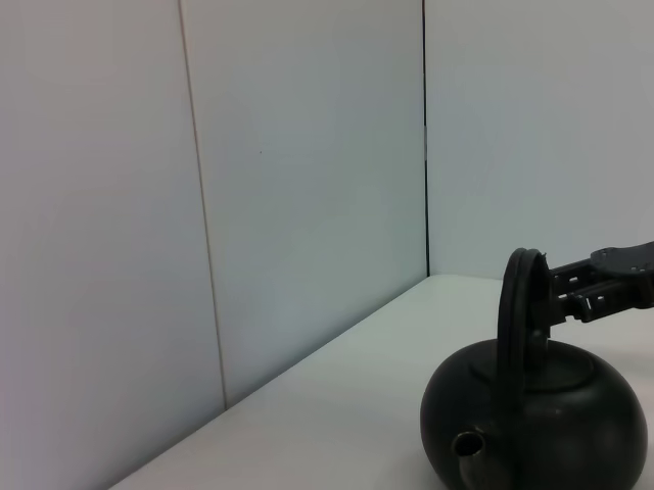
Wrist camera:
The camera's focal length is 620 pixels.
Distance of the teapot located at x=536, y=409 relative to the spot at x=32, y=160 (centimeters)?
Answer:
32.7 cm
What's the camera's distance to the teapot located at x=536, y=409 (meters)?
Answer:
0.342 m
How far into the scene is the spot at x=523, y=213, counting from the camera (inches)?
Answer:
30.3 in
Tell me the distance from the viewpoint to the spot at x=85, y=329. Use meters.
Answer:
0.425 m
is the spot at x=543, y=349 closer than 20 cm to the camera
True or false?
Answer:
false
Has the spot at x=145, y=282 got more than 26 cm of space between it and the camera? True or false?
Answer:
true
